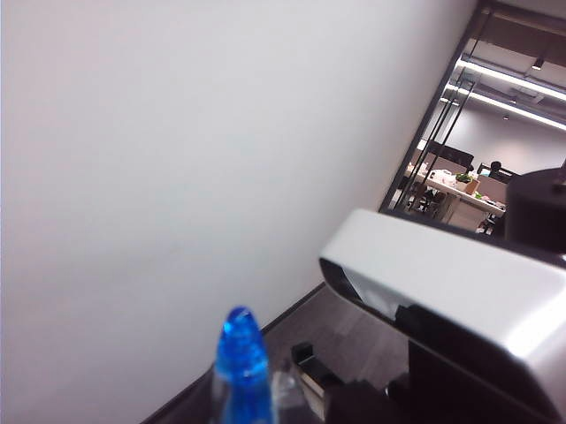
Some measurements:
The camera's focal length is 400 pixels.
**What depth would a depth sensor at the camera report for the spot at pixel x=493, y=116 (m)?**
Around 4.65m

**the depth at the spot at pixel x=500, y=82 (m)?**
Around 4.62m

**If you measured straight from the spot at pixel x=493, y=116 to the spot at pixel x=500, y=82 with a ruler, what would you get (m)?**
Around 0.38m

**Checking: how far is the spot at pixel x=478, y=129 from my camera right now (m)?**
Around 4.65m

